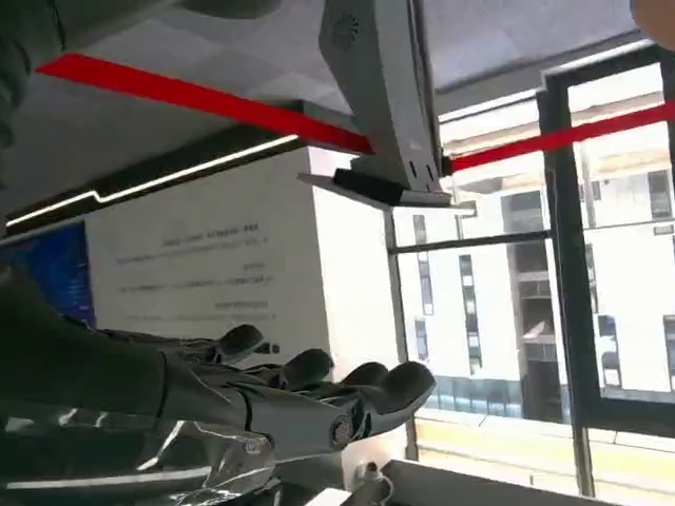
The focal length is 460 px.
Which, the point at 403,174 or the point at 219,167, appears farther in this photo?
the point at 219,167

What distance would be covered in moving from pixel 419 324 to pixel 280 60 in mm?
2438

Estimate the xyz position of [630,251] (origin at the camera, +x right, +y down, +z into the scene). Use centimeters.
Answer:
(188.5, -1.0, 303.0)

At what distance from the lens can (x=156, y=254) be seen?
413.8 cm

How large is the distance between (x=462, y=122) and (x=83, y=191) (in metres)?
4.157

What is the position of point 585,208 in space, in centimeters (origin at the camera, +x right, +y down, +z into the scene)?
(166.9, -30.2, 315.6)

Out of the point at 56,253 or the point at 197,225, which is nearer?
the point at 197,225

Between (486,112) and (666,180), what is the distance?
1.208 metres

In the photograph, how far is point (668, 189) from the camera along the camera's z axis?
9.521ft

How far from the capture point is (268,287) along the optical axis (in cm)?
337.1

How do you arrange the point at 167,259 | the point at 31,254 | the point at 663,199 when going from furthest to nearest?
the point at 31,254 > the point at 167,259 > the point at 663,199

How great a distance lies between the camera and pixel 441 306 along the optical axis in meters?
3.842

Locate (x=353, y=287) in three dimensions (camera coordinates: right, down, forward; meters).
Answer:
(0.116, 0.256, 3.422)

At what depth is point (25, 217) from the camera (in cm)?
582.5

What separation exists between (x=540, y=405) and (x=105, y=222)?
4.345 meters

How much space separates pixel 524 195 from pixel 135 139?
302.4 cm

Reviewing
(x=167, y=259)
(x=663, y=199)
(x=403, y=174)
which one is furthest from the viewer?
(x=167, y=259)

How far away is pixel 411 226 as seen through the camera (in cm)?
384.8

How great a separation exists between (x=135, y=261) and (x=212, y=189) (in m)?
1.311

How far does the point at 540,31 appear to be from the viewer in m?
2.521

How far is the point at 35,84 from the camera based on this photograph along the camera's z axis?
246.1 centimetres

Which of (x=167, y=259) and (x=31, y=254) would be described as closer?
(x=167, y=259)

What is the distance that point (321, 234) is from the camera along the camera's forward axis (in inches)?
125.09
